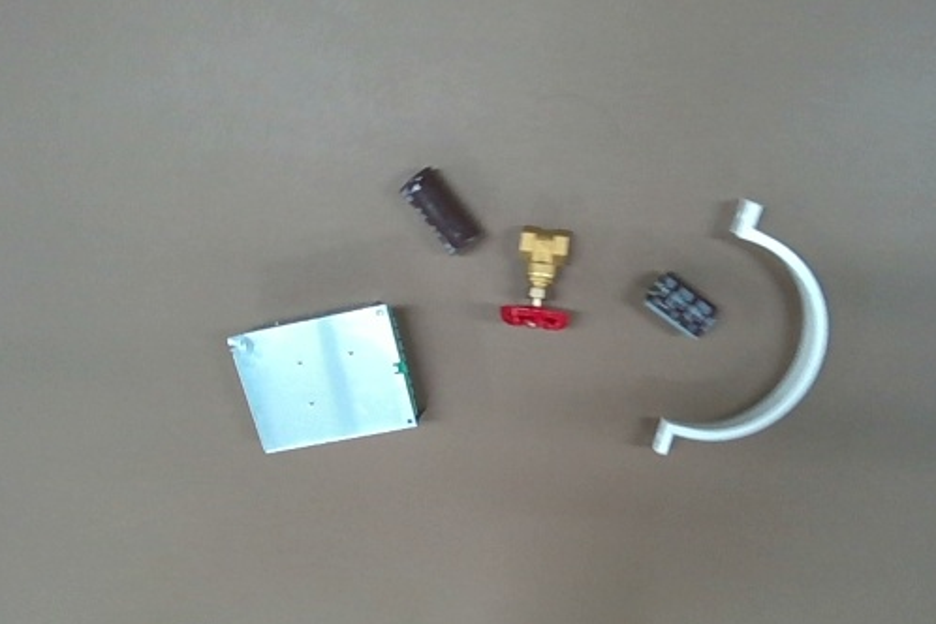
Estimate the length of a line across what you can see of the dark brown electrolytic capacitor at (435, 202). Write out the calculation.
Real size ≈ 6.4 cm
Opposite edges: (414, 175), (470, 244)
Apparent size = √((470 - 414)² + (244 - 175)²) = 89 px
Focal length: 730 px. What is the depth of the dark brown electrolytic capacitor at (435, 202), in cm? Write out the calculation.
Depth = focal length × real size / apparent size = 730 × 6.4 / 89 = 52.5 cm
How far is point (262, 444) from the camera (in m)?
0.586
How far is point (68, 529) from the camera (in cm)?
67.2
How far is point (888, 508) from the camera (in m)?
0.591
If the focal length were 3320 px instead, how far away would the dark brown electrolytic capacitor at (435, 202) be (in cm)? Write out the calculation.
Depth = focal length × real size / apparent size = 3320 × 6.4 / 89 = 238.7 cm
